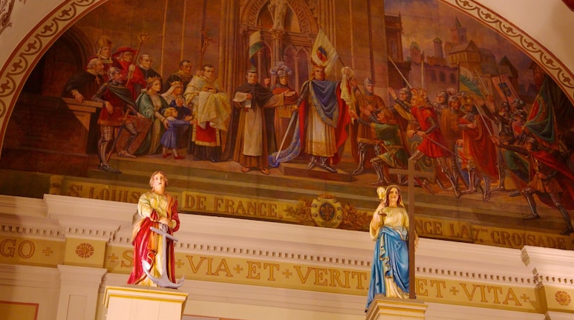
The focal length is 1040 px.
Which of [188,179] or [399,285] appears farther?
[188,179]

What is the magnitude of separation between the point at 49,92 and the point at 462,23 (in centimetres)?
629

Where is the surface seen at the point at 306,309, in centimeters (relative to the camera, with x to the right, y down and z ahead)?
(24, 182, 1273)

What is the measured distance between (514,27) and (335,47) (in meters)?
2.90

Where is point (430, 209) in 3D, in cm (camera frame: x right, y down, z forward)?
(193, 66, 1398)

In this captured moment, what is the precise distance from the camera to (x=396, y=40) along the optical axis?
50.8ft

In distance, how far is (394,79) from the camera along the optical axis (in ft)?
49.5

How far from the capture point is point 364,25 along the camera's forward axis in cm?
1551

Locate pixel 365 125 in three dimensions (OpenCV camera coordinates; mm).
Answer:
(1100, -477, 14541)

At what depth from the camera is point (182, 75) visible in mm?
14449

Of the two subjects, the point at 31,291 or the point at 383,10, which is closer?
the point at 31,291

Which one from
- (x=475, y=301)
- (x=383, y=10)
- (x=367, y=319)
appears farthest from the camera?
(x=383, y=10)

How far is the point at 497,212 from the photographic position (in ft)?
46.4

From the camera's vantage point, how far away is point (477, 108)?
15072 millimetres

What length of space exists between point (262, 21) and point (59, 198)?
4352mm

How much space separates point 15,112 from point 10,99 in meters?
0.19

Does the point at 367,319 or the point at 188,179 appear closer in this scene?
the point at 367,319

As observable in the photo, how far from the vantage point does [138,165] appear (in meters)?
13.6

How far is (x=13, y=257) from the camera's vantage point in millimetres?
12450

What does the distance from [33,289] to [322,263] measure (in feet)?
11.6

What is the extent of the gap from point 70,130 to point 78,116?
9.1 inches

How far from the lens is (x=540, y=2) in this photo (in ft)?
50.7

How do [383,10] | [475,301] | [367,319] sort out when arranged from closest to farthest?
[367,319], [475,301], [383,10]
